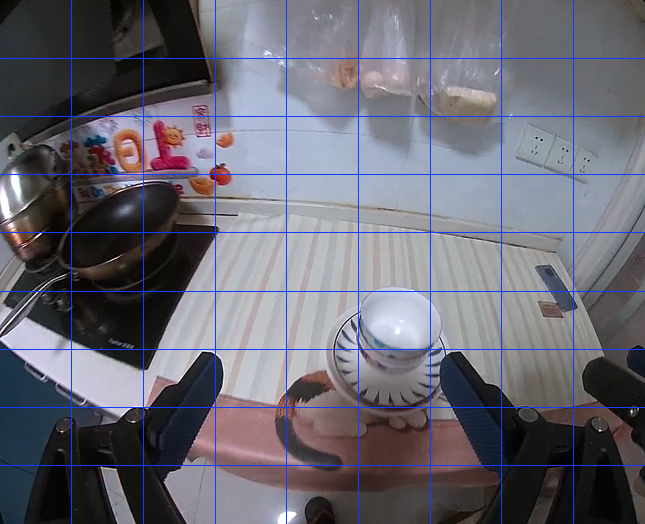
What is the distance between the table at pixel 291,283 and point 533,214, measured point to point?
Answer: About 66.0 centimeters
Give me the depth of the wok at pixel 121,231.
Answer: About 57.7 centimeters
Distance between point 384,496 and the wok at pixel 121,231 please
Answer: About 123.6 centimeters
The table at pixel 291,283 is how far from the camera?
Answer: About 57.1 centimeters
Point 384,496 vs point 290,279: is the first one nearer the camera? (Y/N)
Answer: N
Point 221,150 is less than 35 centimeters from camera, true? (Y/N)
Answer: N
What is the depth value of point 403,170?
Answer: About 61.4 centimeters
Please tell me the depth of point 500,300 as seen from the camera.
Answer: About 54.7 centimeters
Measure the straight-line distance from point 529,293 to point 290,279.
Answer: About 56.3 centimeters
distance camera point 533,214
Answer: About 62.2 centimeters
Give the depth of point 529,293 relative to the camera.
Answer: About 56.0 centimeters
